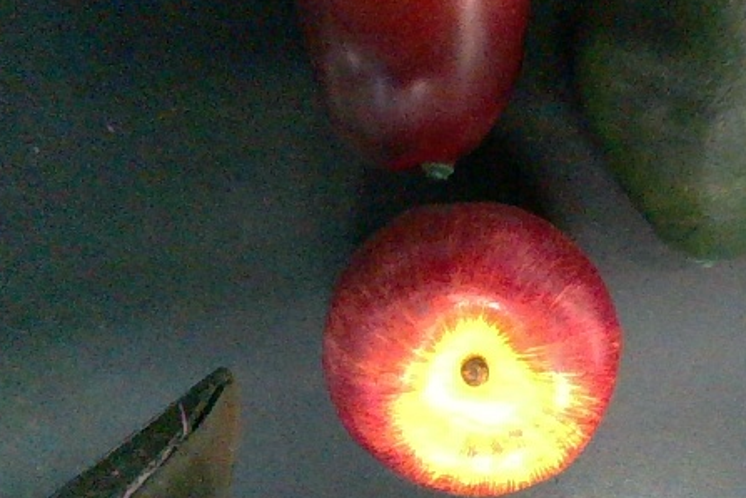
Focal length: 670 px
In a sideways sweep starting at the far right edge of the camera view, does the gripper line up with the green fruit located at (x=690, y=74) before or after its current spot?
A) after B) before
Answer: B
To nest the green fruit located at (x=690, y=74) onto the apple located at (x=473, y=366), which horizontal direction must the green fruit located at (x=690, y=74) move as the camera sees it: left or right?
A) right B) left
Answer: B
